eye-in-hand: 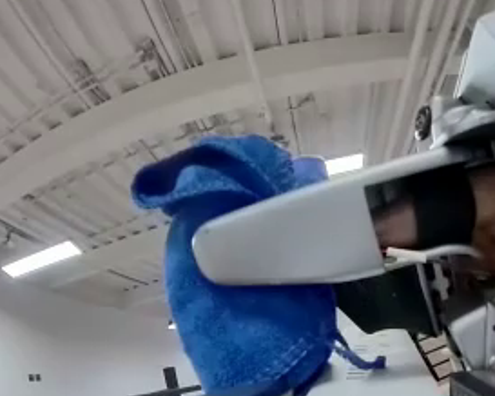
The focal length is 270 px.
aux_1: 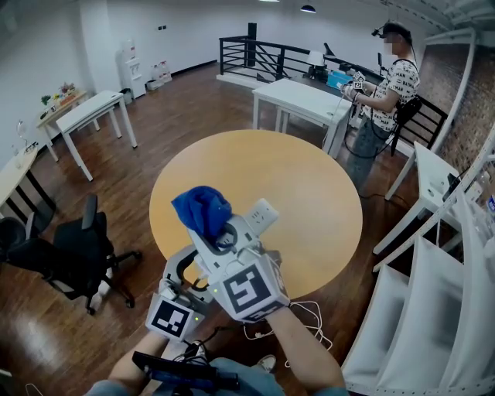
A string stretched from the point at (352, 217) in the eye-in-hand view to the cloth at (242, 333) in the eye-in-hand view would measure 7 cm.
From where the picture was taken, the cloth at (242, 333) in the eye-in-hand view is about 11 cm away.
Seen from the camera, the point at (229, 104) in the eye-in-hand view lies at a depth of 188 cm.
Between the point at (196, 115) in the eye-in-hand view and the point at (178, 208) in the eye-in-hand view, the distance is 191 cm.
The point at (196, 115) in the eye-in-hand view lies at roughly 194 cm from the camera.
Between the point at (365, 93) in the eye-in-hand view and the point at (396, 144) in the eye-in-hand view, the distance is 71 cm.
